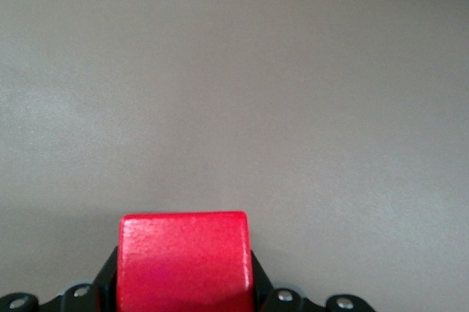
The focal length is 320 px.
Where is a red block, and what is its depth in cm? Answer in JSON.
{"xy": [185, 282], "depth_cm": 12.3}
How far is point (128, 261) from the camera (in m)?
0.125
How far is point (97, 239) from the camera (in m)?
0.206
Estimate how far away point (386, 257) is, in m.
0.229
